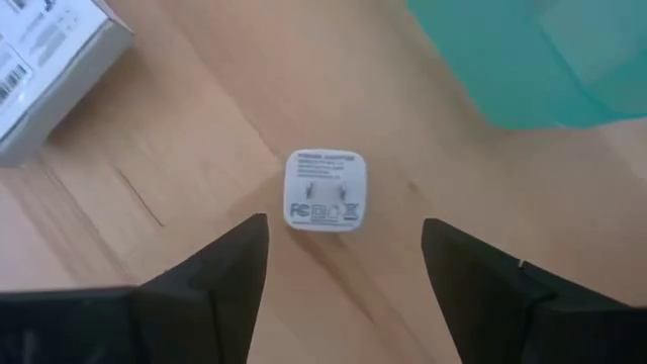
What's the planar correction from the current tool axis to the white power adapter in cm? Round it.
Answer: Left 1 centimetre and up 1 centimetre.
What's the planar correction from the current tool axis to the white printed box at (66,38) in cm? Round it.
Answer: Left 12 centimetres and up 6 centimetres.
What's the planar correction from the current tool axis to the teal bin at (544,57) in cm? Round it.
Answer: Right 7 centimetres and up 6 centimetres.
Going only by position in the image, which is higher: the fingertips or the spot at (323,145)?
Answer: In the image, the spot at (323,145) appears higher than the fingertips.
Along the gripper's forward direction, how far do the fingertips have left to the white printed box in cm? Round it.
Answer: ~5 centimetres.
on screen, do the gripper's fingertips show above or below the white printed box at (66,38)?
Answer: In the 2D image, the gripper's fingertips are below the white printed box at (66,38).
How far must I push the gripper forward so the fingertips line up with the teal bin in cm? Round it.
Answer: ~3 centimetres.
